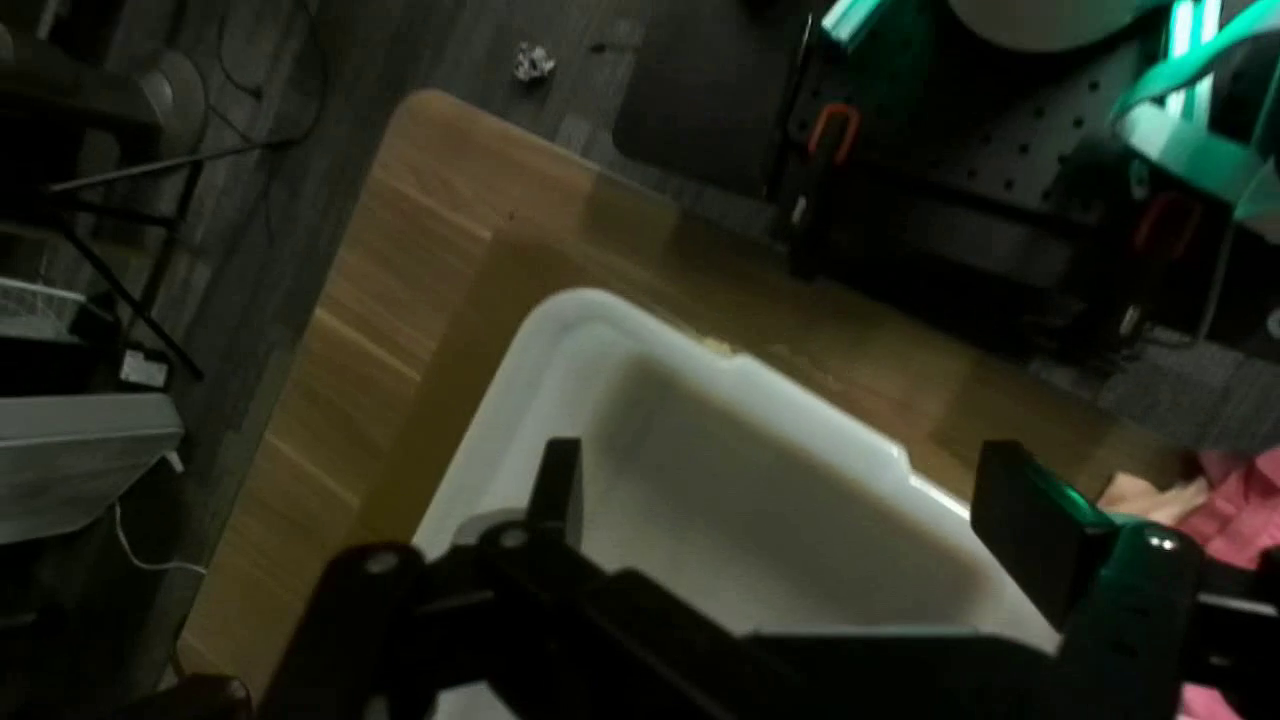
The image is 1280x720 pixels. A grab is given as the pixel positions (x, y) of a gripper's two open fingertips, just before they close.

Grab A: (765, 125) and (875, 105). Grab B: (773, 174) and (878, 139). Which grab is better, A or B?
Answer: B

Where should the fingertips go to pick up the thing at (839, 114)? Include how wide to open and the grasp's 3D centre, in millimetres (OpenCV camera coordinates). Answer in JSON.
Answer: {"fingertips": [[769, 169], [879, 147]], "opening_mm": 86, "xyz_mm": [140, -161, 576]}

